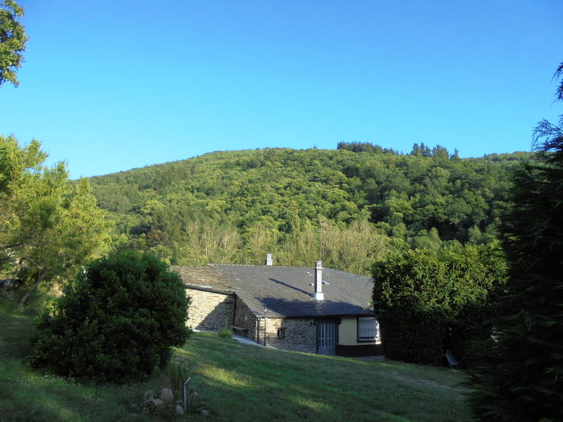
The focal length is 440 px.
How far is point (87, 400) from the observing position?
6402 millimetres

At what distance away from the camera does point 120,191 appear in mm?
65312

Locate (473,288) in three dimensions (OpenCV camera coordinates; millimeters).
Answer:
(7928, 3193, 18328)

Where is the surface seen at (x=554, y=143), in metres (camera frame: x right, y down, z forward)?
(3.33, -0.83, 5.42)

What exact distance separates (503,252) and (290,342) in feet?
60.3

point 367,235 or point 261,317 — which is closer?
point 261,317

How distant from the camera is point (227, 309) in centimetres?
2517

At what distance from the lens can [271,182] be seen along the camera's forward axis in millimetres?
66375

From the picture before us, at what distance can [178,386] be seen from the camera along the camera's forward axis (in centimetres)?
666

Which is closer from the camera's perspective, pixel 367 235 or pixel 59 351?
pixel 59 351

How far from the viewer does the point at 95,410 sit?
19.9ft

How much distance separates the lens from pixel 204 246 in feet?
154

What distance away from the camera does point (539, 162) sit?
18.7ft

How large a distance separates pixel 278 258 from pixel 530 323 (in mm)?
40629

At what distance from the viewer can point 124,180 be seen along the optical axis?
77.4 metres

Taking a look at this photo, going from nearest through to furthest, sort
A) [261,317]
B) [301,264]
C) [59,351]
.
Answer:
[59,351]
[261,317]
[301,264]

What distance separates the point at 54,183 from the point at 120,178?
222ft

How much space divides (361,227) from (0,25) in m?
39.4

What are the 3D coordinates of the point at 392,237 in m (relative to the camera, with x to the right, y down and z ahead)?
(12.06, 2.86, 48.38)

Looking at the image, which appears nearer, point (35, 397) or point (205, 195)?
point (35, 397)

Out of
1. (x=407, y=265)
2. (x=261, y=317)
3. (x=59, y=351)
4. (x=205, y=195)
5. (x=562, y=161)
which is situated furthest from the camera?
(x=205, y=195)

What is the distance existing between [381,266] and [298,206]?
123 ft

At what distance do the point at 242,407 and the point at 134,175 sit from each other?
77.2 m
